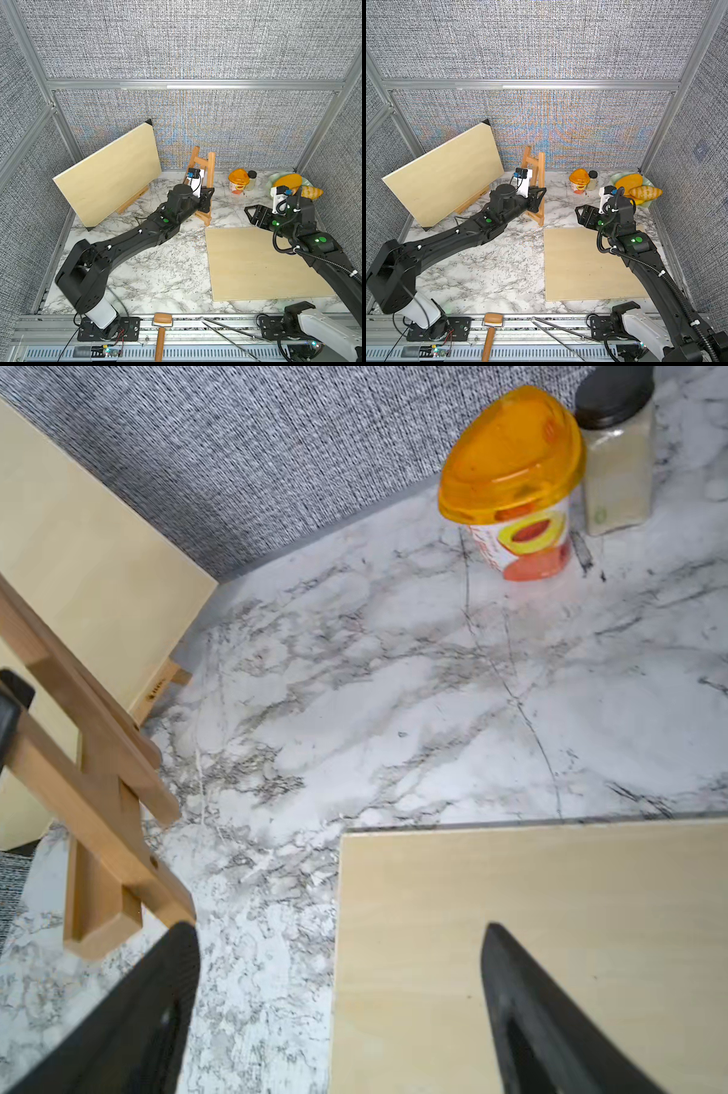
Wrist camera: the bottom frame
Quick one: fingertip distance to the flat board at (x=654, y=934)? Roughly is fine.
Around 24 cm, I'd say.
